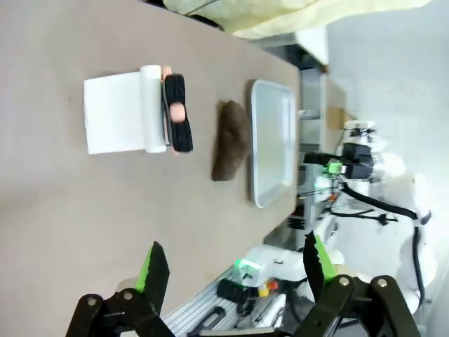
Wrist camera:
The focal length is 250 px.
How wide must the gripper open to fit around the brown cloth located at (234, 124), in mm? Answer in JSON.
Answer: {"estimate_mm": 75}
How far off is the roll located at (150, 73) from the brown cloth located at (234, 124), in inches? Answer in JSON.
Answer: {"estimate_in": 11.5}
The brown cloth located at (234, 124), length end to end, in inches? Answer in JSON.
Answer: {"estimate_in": 6.9}
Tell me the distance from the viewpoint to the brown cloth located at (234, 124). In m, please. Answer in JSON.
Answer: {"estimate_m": 0.549}
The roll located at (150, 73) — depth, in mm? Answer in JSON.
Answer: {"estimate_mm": 276}
